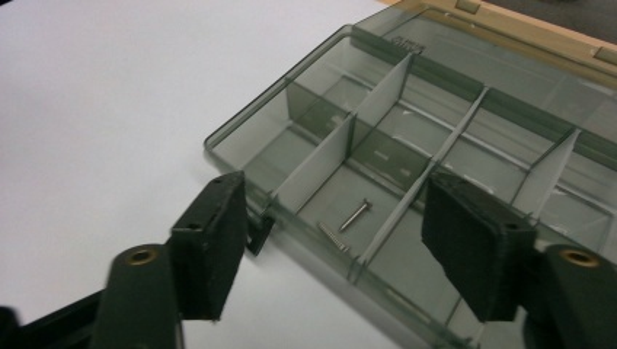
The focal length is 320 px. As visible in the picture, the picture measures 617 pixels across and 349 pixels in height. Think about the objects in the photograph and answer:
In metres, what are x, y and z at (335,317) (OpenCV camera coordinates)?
(0.013, 0.071, 0.155)

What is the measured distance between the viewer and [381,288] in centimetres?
12.4

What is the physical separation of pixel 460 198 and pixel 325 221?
0.11 meters

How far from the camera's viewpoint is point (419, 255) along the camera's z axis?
169 millimetres

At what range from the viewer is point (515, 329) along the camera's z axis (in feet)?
0.46

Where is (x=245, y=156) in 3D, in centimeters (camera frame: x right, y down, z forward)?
(-3.8, -1.1, 19.4)

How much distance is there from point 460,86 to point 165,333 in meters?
0.19

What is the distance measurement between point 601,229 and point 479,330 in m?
0.12

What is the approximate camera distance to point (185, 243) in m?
0.07

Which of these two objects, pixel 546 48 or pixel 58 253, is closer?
pixel 58 253

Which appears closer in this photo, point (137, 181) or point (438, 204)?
point (438, 204)

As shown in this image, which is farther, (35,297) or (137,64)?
(137,64)

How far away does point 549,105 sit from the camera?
0.732 feet

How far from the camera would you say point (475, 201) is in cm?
7.9

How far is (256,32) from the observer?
27.7cm

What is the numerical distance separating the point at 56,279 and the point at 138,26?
0.23m

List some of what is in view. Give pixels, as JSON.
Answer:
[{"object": "clear box", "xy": [240, 122]}]

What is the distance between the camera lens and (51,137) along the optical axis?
0.22 m
